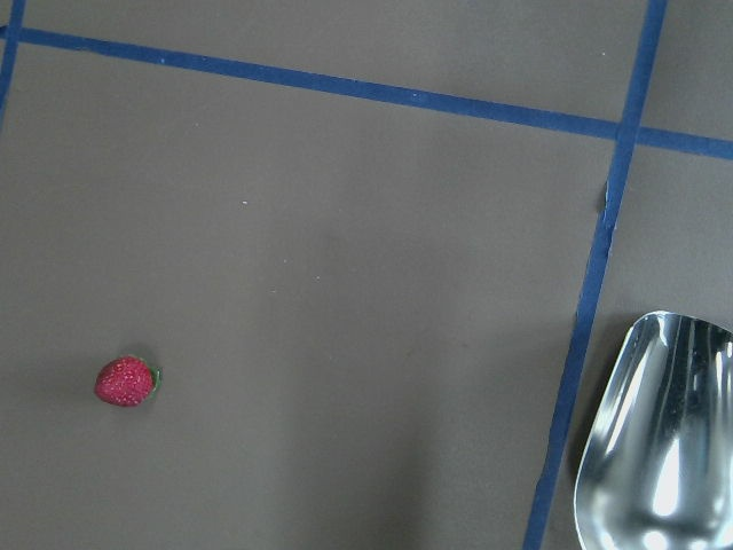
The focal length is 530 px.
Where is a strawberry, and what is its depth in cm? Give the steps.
Pixel: (125, 382)
Edges: (100, 371), (153, 393)
Apparent span = sqrt((153 - 100)^2 + (393 - 371)^2) = 57 px
Physical span ≈ 3.4 cm
Depth = focal length * physical span / apparent span = 530 * 3.4 / 57 = 31.6 cm
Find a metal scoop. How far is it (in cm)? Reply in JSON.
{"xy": [663, 435], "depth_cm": 28.0}
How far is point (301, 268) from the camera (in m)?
0.33
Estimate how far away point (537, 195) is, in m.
0.30
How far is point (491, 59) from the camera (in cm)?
30.8
